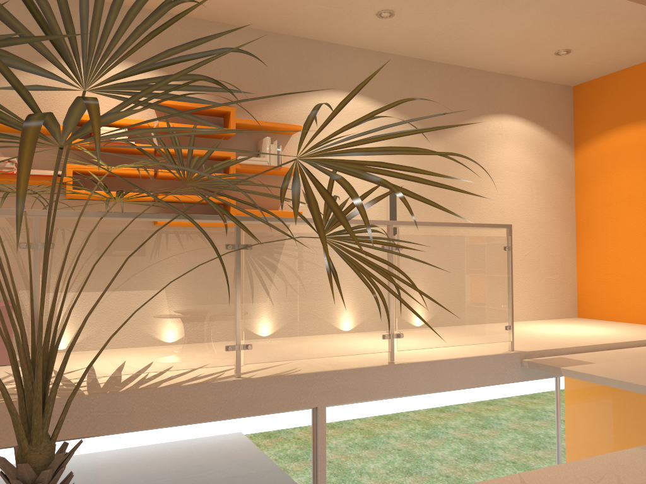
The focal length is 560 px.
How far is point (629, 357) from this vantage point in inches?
156

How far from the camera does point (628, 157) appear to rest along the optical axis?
569 centimetres

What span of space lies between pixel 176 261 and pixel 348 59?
294 cm

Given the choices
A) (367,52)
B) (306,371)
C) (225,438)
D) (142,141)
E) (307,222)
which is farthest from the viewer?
(367,52)

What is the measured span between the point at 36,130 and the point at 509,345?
3726 mm

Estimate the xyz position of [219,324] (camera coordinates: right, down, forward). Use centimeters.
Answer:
(-56, 45, 304)

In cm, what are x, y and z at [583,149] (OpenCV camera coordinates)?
(287, -102, 618)

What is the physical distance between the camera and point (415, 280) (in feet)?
11.8

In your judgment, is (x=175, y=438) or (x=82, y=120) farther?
(x=82, y=120)

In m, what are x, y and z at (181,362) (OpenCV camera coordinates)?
(-0.75, 0.63, 2.95)

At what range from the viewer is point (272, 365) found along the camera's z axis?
3.45 m

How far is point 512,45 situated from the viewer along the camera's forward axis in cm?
510

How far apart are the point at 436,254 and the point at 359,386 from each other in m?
1.00

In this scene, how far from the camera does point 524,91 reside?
5.99 m

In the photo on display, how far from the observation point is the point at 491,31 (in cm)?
478

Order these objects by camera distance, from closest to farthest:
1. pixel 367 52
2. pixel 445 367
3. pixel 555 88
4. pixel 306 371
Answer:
pixel 306 371 < pixel 445 367 < pixel 367 52 < pixel 555 88

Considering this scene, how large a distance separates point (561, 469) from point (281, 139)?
10.6ft

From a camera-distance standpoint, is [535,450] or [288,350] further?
[535,450]

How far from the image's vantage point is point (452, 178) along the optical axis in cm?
167

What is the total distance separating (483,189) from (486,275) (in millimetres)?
2075

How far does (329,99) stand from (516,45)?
1.78 metres

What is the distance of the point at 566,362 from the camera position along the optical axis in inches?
149
